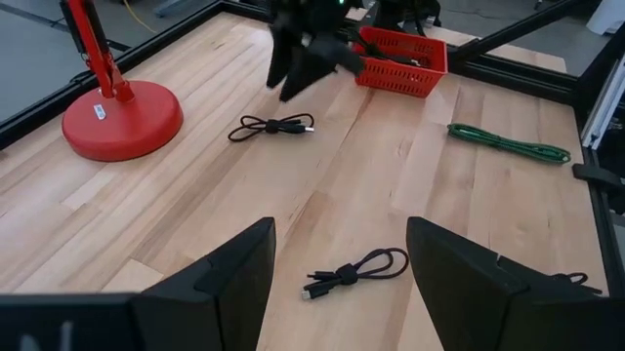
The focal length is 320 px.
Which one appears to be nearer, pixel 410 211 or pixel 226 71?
pixel 410 211

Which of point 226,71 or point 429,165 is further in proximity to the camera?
point 226,71

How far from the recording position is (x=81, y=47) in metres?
0.365

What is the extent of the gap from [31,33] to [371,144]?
2.951 m

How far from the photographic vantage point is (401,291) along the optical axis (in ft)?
1.053

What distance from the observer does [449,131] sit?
1.567 ft

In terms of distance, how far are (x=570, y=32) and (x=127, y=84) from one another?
3.594 m

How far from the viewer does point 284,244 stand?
13.65 inches

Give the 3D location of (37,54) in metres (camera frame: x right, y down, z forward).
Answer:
(-1.858, -0.836, 2.100)

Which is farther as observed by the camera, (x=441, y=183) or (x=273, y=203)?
(x=441, y=183)

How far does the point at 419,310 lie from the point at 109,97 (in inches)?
18.95

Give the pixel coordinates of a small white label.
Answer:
(99,112)

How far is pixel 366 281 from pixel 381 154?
189mm

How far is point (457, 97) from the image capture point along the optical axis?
55.0cm

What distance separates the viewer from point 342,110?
0.502m

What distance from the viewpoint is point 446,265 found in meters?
0.081

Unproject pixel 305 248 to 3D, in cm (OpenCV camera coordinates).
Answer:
(-1.1, 7.6, 34.5)

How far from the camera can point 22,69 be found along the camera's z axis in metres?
1.979
